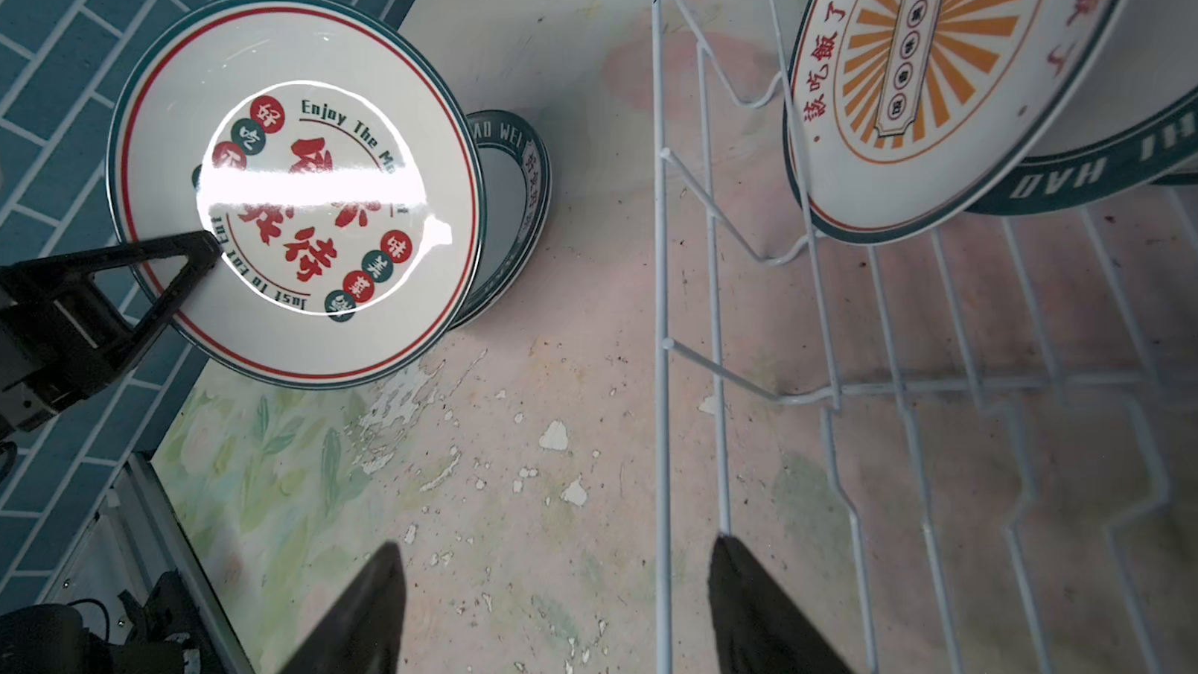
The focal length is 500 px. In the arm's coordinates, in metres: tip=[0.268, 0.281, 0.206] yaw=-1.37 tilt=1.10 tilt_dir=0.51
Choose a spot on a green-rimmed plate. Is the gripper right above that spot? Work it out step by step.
Green-rimmed plate: pixel (513, 173)
Going straight down, the gripper lands at: (760, 587)
Gap right in the picture ≈ -0.137 m
Gap up in the picture ≈ 0.291 m
Picture right, in the arm's axes = (cos(yaw), sin(yaw)) = (cos(-1.37), sin(-1.37)) = (0.199, -0.980)
Picture up, in the arm's axes = (-sin(yaw), cos(yaw)) = (0.980, 0.199)
Move = gap right × picture right + gap up × picture up = -0.137 × (0.199, -0.980) + 0.291 × (0.980, 0.199) = (0.258, 0.192) m
Target = tip + move = (0.268, 0.281) + (0.258, 0.192) = (0.526, 0.473) m
Distance to move = √(0.258² + 0.192²) = 0.322 m
Lined up (within 0.02 m)? 0.322 ≥ 0.02, so no
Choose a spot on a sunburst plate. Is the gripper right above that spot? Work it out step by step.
Sunburst plate: pixel (945, 19)
Going straight down, the gripper lands at: (760, 587)
Gap right in the picture ≈ 0.132 m
Gap up in the picture ≈ 0.184 m
Picture right, in the arm's axes = (cos(yaw), sin(yaw)) = (cos(-1.37), sin(-1.37)) = (0.199, -0.980)
Picture up, in the arm's axes = (-sin(yaw), cos(yaw)) = (0.980, 0.199)
Move = gap right × picture right + gap up × picture up = 0.132 × (0.199, -0.980) + 0.184 × (0.980, 0.199) = (0.207, -0.093) m
Target = tip + move = (0.268, 0.281) + (0.207, -0.093) = (0.475, 0.188) m
Distance to move = √(0.207² + (-0.093)²) = 0.227 m
Lined up (within 0.02 m)? 0.227 ≥ 0.02, so no
